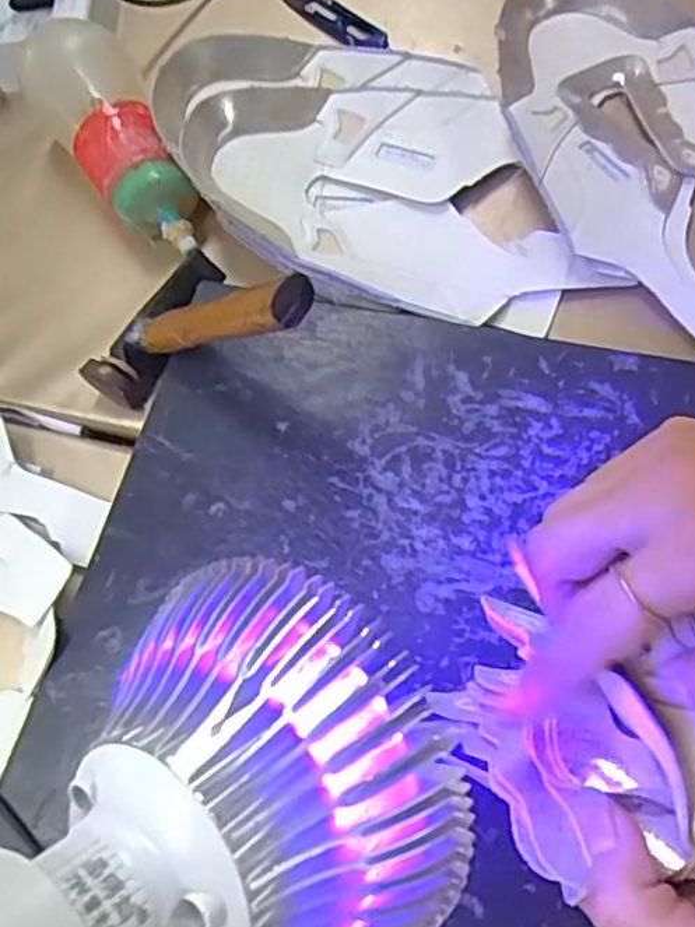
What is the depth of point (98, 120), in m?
0.43
